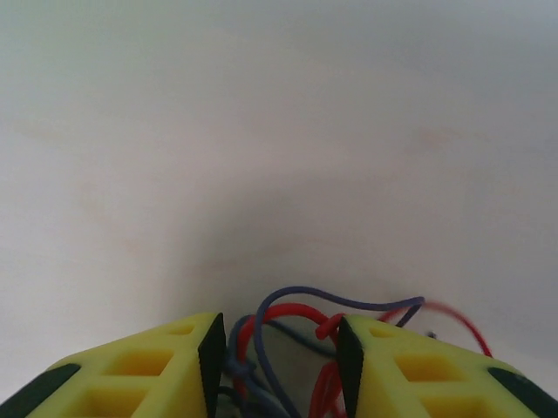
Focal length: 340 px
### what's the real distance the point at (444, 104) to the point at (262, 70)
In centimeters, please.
6.0 centimeters

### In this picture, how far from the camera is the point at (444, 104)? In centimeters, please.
11.1 centimeters

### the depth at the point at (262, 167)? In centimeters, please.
10.5 centimeters

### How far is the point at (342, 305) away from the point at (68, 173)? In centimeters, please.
9.1 centimeters

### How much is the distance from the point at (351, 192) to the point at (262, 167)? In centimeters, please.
2.9 centimeters

